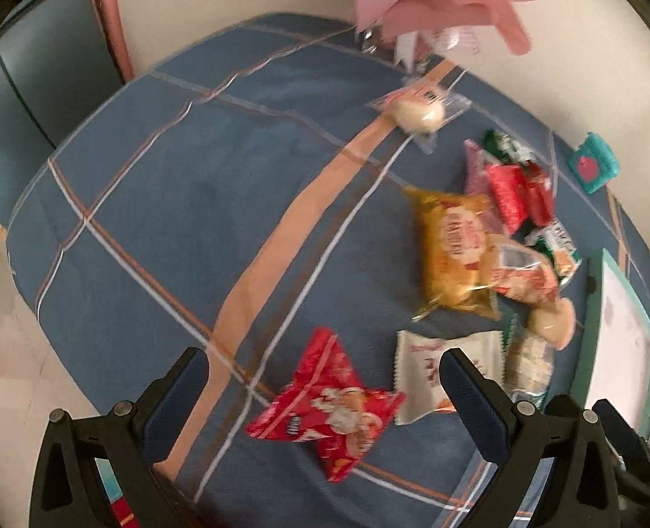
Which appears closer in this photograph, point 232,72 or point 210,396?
point 210,396

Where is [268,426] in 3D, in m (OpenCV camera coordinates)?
(-0.028, 0.080, 0.115)

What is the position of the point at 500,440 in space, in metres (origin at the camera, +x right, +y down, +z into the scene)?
(0.050, 0.049, 0.053)

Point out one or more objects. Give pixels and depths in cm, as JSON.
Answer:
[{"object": "yellow bun packet", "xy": [453, 251], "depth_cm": 16.2}, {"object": "red snack packet", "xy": [328, 404], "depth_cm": 12.1}, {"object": "table", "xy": [182, 216], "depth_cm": 19.7}]

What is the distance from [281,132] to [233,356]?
0.206 meters

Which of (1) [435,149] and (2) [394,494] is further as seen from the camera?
(1) [435,149]

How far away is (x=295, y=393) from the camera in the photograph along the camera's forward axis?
0.125m

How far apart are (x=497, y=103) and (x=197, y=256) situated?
52.0cm

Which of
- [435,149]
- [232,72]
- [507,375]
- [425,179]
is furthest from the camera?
[232,72]

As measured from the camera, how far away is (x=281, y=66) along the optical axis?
0.306 meters

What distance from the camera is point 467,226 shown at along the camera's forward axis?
167mm

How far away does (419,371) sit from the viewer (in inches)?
6.25

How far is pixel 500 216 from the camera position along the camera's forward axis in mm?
194

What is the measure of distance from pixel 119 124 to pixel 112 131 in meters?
0.014

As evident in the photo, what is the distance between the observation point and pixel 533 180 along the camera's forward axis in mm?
208

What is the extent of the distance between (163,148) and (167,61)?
27.4cm

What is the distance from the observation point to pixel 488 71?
34.7 cm

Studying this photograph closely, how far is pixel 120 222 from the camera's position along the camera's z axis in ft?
0.618
